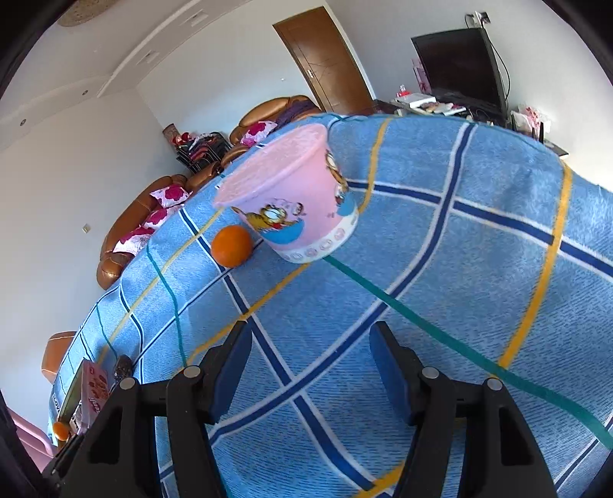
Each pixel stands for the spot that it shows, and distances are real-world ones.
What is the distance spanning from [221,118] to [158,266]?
400.6 centimetres

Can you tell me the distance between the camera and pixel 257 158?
185 mm

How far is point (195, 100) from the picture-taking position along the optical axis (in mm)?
2929

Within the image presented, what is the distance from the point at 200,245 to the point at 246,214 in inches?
5.66

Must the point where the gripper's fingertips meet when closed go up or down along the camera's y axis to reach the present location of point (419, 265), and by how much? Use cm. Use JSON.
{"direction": "up", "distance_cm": 3.6}

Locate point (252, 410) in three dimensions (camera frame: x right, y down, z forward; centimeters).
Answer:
(-3.5, 9.1, 12.3)

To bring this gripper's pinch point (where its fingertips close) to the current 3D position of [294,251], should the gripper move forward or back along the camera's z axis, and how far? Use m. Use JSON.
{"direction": "forward", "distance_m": 0.058}

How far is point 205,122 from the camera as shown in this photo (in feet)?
10.51

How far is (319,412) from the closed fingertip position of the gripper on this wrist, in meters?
0.05

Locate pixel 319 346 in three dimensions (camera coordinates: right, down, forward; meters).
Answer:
(0.006, 0.051, 0.139)

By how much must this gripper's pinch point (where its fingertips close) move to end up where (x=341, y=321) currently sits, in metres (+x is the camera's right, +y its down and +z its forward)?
(0.019, 0.000, 0.014)

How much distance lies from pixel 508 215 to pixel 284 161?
14.5 centimetres

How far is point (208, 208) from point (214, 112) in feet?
13.18

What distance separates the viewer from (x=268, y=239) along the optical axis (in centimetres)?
18.4

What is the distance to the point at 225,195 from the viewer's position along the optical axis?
16.5 centimetres

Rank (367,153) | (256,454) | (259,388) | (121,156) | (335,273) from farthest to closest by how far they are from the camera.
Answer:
(121,156) > (367,153) > (335,273) > (259,388) > (256,454)

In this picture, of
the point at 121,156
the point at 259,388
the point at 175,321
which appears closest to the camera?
the point at 259,388

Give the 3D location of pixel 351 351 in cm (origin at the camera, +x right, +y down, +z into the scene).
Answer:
(2.4, 5.0, 12.7)

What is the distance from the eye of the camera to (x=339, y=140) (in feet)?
0.73

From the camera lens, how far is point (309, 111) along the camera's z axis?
8.473ft

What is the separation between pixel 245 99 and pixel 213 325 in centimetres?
405.3

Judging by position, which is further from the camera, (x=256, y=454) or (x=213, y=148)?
(x=213, y=148)

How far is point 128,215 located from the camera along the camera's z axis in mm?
2105

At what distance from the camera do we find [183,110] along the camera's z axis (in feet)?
9.86

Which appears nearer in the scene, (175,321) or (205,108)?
(175,321)

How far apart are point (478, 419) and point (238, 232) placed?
239 millimetres

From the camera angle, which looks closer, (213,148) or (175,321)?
(175,321)
